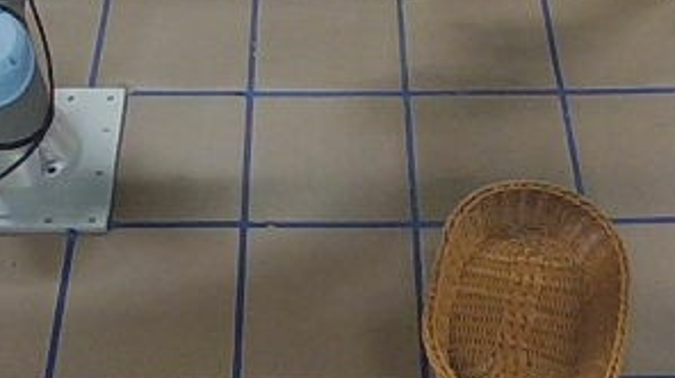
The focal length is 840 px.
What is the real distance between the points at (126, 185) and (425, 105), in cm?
46.2
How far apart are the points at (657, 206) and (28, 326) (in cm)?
88.0
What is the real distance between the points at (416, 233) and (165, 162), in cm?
38.0
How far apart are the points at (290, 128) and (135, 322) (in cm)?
37.7
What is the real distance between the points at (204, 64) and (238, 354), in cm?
50.5
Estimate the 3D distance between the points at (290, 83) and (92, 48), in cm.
32.7
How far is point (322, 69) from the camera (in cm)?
132.0
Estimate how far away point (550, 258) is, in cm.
113.4
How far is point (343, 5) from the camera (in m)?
1.395
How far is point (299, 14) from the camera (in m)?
1.387
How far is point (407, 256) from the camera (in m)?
1.155
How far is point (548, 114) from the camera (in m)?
1.272
